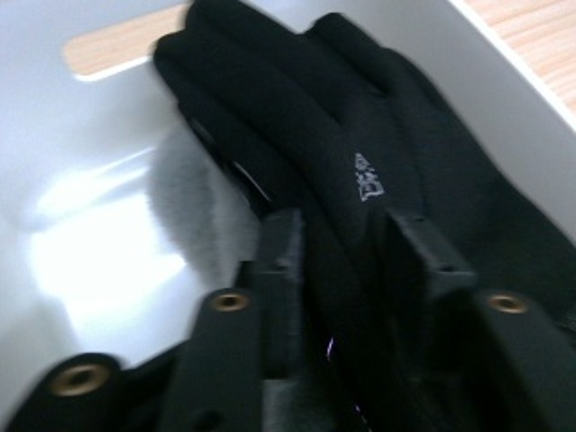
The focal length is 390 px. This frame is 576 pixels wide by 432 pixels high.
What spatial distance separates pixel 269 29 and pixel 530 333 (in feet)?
0.44

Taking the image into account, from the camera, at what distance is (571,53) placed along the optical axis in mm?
277

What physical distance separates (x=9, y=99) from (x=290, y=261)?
13.7cm

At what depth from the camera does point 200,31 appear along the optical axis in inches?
5.78

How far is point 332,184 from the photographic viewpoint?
110 millimetres

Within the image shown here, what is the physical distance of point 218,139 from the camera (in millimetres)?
128

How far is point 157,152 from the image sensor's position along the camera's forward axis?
21.3cm

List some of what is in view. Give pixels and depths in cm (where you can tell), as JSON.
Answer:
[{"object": "white bin", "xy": [9, 162], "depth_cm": 17.3}, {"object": "black glove", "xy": [360, 153]}]

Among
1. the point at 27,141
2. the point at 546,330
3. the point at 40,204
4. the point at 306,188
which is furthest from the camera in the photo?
the point at 40,204

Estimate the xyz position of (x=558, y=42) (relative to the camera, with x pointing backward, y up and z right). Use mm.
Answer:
(-280, 130, 203)

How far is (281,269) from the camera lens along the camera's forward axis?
79 mm

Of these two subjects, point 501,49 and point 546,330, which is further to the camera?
point 501,49

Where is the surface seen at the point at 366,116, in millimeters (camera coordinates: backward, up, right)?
(-138, 36, 28)

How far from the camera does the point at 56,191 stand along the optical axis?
20.0 cm

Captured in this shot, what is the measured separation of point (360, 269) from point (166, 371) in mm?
52

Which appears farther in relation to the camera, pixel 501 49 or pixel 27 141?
pixel 27 141

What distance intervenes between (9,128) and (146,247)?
7.4cm

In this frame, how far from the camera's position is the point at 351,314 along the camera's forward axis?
0.311 feet
